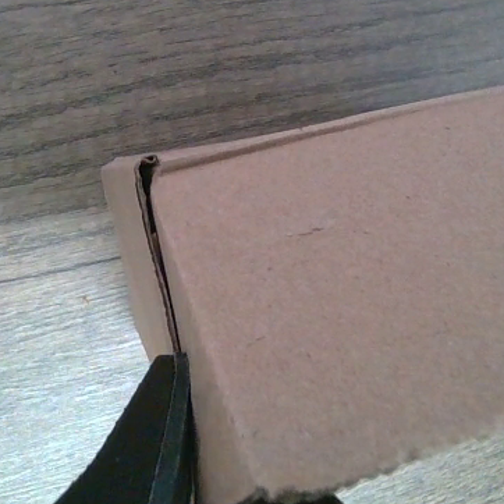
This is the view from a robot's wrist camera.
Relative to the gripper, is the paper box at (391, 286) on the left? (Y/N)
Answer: N
